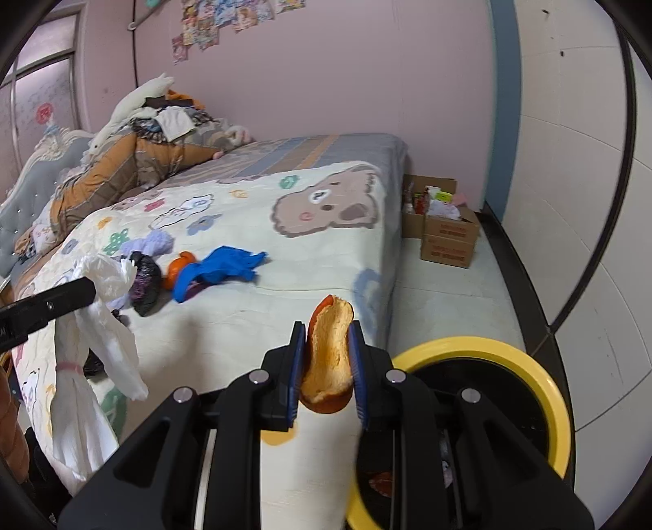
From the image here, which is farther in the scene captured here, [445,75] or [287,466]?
[445,75]

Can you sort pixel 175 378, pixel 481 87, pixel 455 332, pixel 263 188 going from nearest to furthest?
pixel 175 378
pixel 263 188
pixel 455 332
pixel 481 87

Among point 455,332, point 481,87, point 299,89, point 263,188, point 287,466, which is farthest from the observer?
point 299,89

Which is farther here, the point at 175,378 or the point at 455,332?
the point at 455,332

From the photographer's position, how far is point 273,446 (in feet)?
0.505

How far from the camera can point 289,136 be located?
158.1 cm

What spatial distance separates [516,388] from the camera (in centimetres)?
22.2

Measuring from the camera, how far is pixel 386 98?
1.264m

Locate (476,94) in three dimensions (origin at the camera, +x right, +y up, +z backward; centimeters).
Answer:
(90.5, 103.4, -105.3)

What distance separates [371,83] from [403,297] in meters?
1.269

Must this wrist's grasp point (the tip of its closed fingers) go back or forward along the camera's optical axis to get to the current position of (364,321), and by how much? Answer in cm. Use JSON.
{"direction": "forward", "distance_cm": 11.8}

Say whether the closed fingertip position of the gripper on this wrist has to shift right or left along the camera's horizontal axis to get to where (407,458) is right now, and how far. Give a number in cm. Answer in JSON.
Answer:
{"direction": "right", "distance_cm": 1.8}

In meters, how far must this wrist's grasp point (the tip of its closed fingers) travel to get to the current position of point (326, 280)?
0.155

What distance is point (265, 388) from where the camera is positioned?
0.241ft

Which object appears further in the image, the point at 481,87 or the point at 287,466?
the point at 481,87

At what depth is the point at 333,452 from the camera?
14.8cm

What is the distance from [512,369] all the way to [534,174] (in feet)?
3.230

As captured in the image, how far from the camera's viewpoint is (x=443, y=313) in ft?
3.196

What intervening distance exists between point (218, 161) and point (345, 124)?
0.830 metres

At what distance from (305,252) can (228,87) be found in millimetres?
1835

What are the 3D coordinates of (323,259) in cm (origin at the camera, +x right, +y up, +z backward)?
(-0.5, 0.7, -31.3)

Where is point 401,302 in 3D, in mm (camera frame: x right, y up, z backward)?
(322, -163, -1049)

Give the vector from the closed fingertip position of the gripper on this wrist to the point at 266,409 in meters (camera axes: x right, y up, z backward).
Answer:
(-0.020, -0.009, 0.062)

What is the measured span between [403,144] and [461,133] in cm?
42.0

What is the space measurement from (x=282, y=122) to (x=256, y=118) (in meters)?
0.213

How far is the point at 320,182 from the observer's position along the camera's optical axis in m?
0.506

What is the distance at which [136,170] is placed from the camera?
999mm
